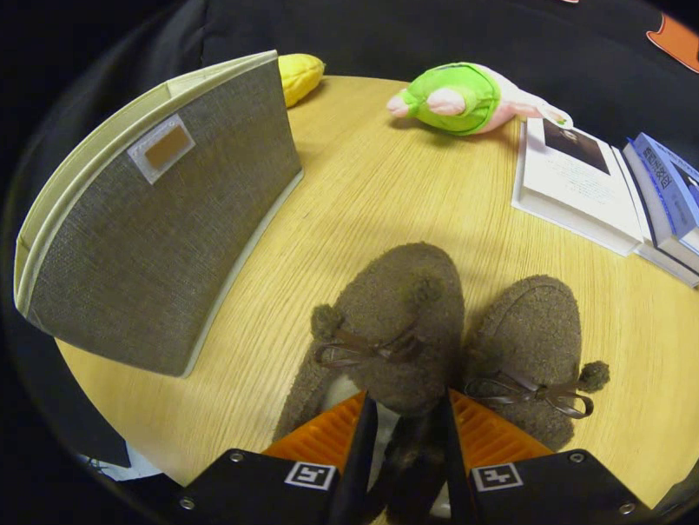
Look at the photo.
Of the spot at 329,397 and the round wooden table located at 390,188, which is a longer way from the camera?
The round wooden table located at 390,188.
Give me the direct distance from the round wooden table located at 390,188 to the spot at 329,397.
242 mm.
is the spot at 194,215 more distant from the lens than the spot at 448,174
No.
